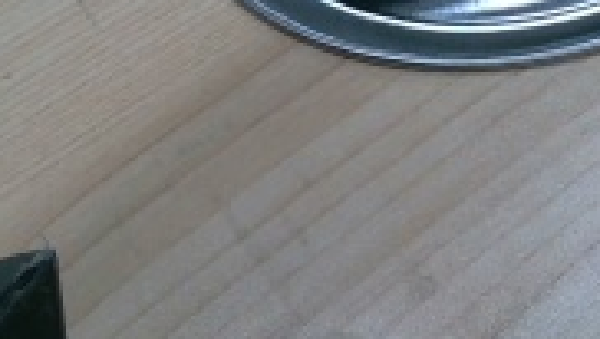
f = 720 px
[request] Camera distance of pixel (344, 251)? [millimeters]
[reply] Approximately 135mm
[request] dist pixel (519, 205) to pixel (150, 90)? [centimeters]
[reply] Approximately 8.4cm
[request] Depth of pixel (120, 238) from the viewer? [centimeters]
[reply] Approximately 14.6cm
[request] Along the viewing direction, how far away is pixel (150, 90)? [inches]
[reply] Approximately 6.4in
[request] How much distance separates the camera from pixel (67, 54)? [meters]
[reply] Approximately 0.174m
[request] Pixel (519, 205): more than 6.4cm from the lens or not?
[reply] Yes
